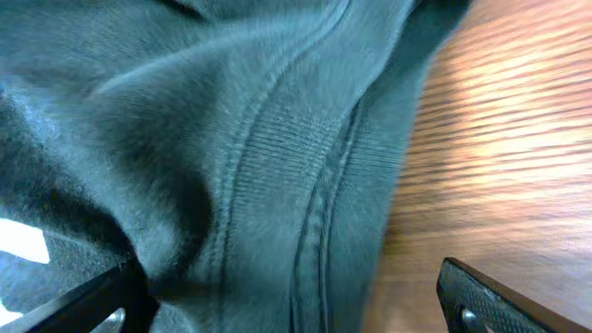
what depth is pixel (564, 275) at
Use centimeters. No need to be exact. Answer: 10 cm.
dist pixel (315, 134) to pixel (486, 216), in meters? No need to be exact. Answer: 0.07 m.
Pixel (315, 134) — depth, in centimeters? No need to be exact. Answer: 11 cm.
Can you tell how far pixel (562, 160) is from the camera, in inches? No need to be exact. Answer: 4 in.
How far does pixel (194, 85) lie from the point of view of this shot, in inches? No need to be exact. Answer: 5 in.
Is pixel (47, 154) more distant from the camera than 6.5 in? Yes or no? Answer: No.
